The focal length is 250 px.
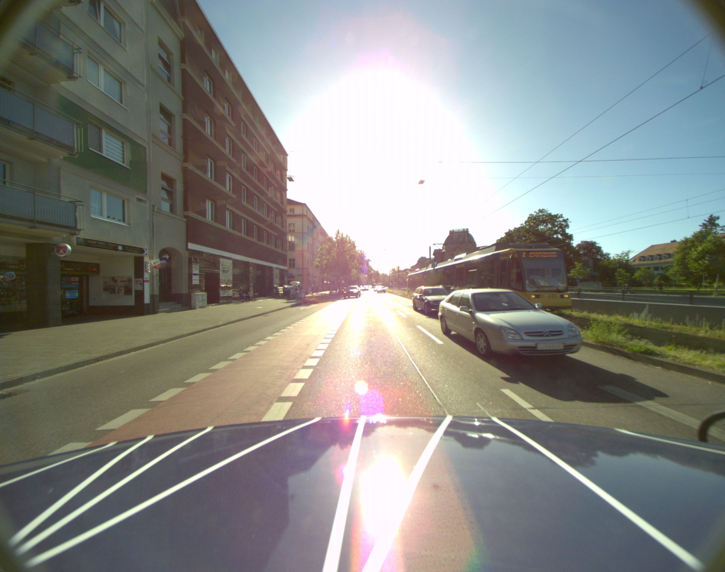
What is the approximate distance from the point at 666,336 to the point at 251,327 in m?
14.3

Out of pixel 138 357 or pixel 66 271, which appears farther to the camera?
pixel 66 271

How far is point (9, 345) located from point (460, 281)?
61.9 ft

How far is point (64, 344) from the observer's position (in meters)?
7.50

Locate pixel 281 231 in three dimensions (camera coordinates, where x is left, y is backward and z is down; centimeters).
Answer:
(1099, -3384, -761)

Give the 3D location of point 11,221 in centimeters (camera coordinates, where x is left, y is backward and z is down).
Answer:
(1056, -763, -201)

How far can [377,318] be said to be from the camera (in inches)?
524

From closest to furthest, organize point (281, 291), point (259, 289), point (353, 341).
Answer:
1. point (353, 341)
2. point (259, 289)
3. point (281, 291)

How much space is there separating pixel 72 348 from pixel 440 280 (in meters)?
19.9

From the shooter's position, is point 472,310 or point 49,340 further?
point 49,340

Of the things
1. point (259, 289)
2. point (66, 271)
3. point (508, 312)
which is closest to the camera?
point (508, 312)

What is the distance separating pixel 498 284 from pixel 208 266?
18777mm

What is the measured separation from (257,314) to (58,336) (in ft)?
26.1

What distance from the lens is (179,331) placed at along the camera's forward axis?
32.3 feet

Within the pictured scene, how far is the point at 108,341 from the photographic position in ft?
26.1

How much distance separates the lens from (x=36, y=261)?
30.4 ft

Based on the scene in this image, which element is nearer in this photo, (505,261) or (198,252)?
(505,261)

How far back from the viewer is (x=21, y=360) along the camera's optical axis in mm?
6010

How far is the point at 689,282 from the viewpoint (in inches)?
2168

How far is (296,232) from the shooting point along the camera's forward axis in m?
48.8

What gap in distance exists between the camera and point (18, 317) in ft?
33.7

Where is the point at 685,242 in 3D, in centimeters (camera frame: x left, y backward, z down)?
(-6897, -5453, -988)

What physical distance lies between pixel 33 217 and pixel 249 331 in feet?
24.4
